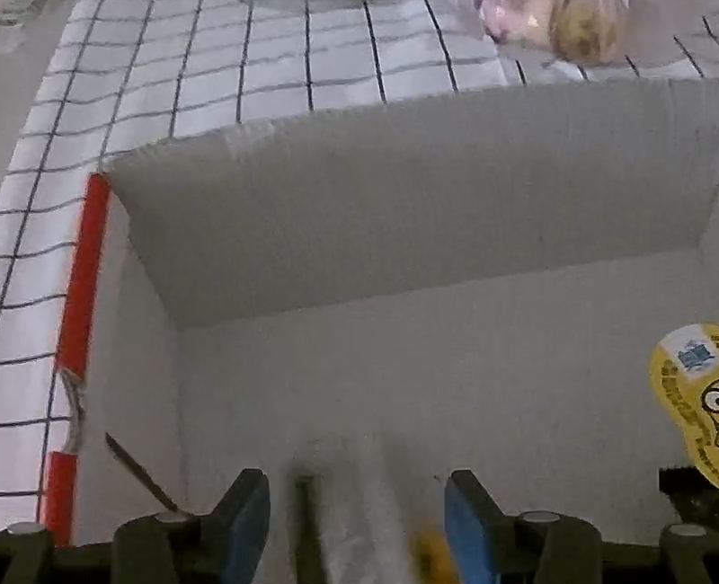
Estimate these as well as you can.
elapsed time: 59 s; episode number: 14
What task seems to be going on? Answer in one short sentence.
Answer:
The gripper seems to be picking up or placing items in a box.
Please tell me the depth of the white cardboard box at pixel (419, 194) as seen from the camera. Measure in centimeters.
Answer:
28.0
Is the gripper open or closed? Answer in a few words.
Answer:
It is open.
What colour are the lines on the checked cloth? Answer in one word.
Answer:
Black
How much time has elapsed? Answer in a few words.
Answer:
59 seconds
